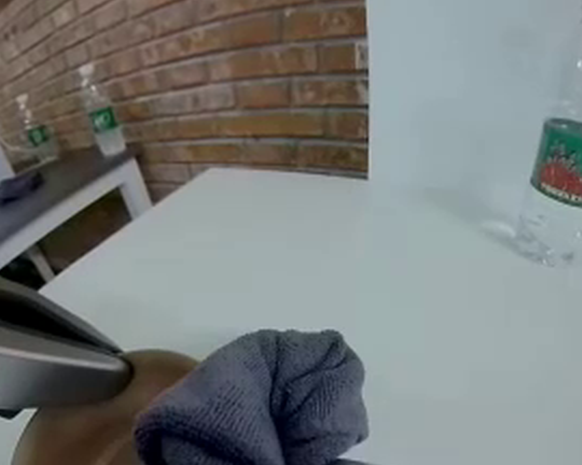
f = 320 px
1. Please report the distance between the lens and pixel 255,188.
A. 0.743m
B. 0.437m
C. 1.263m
B.
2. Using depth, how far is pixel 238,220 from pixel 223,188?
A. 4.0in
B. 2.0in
A.
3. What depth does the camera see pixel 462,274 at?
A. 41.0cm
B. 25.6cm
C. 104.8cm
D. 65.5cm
B.
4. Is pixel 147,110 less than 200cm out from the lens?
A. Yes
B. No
A.
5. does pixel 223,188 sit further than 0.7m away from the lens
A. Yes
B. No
B.
